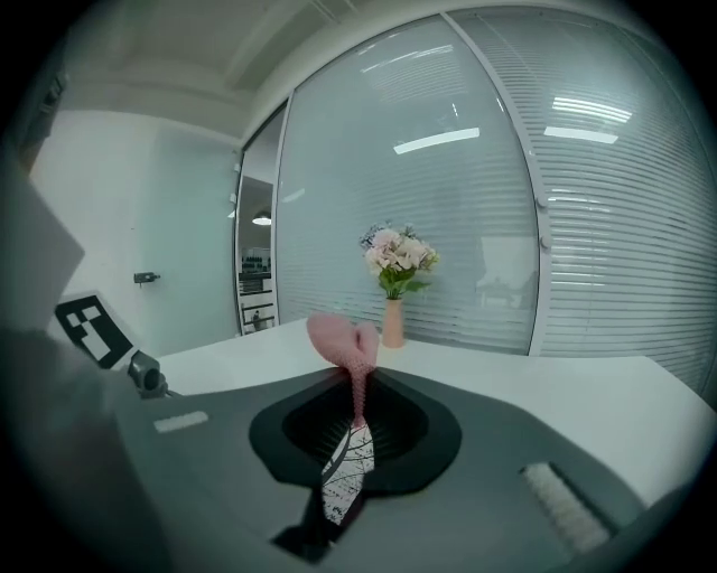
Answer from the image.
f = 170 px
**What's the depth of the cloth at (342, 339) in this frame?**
0.115 metres

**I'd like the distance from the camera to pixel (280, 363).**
0.336 metres

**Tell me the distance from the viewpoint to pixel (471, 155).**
0.342 metres

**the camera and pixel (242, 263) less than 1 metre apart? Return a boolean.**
False

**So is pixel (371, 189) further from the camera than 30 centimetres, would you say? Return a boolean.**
True

